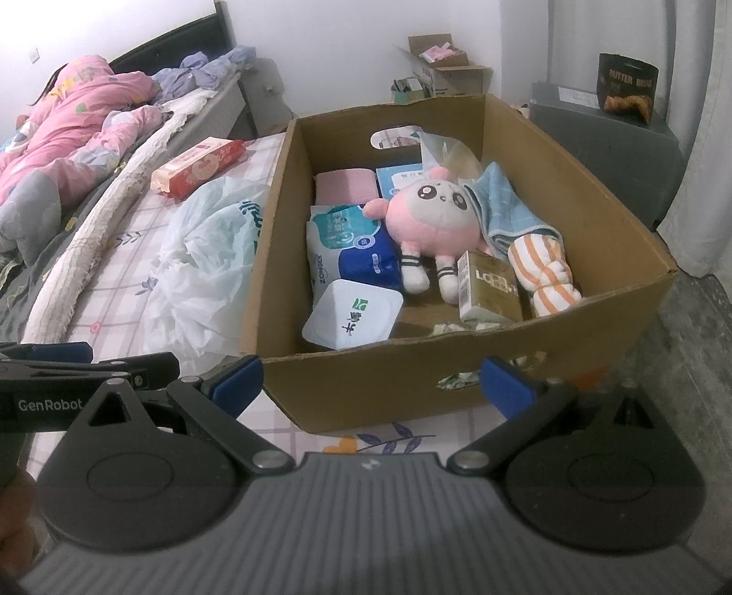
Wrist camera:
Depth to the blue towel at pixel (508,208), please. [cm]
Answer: 34.6
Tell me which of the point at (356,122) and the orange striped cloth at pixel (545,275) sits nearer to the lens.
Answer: orange striped cloth at pixel (545,275)
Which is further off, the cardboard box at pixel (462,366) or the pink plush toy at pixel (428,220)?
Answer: pink plush toy
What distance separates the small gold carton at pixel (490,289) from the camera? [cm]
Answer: 27.4
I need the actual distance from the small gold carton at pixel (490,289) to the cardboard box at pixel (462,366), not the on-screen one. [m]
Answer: 0.109
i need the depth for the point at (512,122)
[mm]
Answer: 368
